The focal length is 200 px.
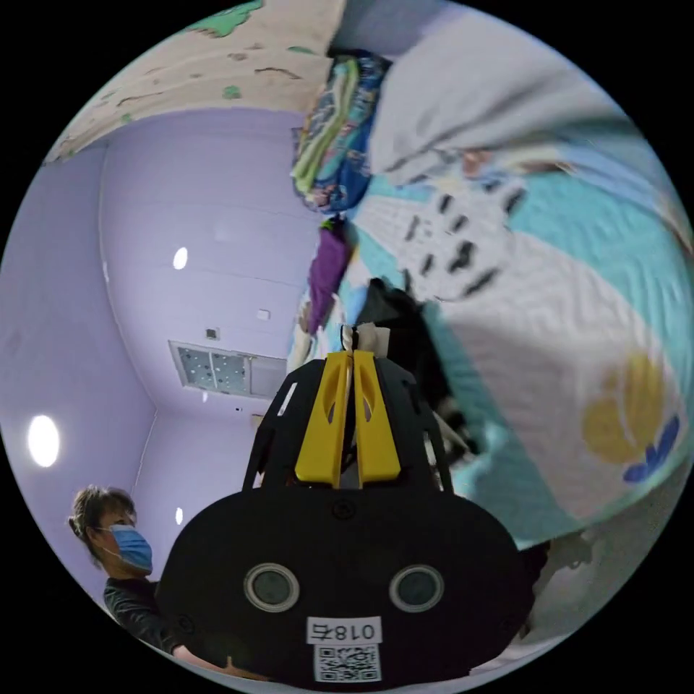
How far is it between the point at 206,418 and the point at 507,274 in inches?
136.63

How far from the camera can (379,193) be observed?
1.125ft

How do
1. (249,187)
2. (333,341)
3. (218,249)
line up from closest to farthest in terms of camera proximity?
(333,341) < (249,187) < (218,249)

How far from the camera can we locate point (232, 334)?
1.645 m

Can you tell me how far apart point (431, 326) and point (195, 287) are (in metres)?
1.740

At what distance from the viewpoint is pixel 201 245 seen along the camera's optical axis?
1076mm

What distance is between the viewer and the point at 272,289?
1417mm

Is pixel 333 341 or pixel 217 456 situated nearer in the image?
pixel 333 341

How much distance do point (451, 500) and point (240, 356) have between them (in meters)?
2.090

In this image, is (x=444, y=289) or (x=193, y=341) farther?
(x=193, y=341)

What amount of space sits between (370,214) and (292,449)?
0.459 metres

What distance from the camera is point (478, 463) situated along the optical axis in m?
0.096

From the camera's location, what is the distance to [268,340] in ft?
5.729

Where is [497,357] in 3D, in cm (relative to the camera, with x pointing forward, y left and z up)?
(9.8, -8.5, -0.2)

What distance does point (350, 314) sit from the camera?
1.357 feet

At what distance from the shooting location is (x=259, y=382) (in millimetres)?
2140

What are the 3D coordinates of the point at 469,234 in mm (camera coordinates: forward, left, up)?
(135, -101, 99)

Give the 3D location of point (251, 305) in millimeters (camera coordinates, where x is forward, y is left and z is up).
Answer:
(1482, 757, 380)

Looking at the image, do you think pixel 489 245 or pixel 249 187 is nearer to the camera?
pixel 489 245

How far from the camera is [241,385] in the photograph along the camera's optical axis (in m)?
2.157

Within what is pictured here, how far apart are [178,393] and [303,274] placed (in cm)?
233.9

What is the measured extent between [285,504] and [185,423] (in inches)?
136.77

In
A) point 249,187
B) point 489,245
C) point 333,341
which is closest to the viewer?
point 489,245
